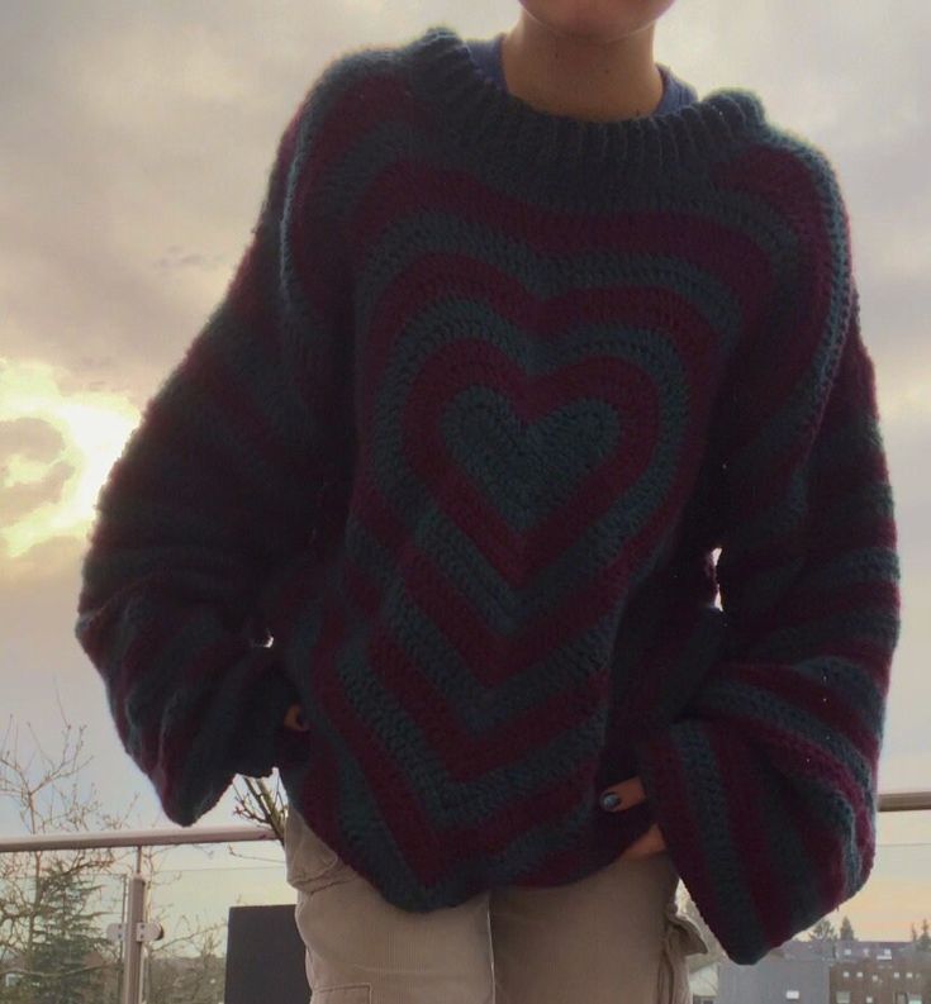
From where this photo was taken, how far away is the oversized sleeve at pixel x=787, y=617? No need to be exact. 1.5 m
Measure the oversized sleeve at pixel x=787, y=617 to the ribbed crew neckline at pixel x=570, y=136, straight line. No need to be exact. 0.4 m
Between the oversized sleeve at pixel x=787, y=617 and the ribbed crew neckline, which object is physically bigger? the oversized sleeve
